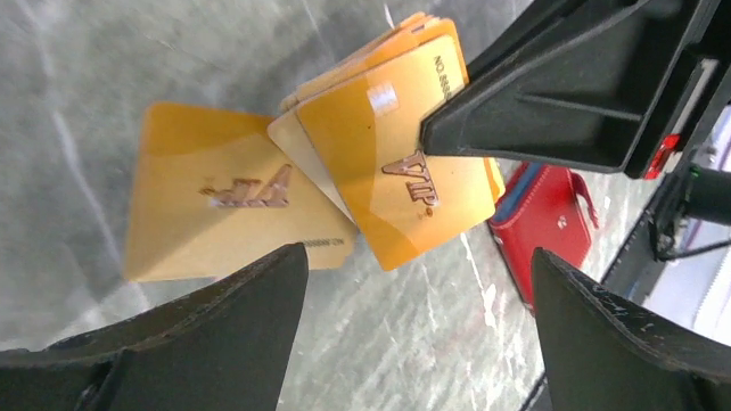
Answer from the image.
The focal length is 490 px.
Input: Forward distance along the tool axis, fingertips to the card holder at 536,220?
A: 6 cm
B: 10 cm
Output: B
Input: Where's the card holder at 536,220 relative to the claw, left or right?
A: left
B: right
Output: B
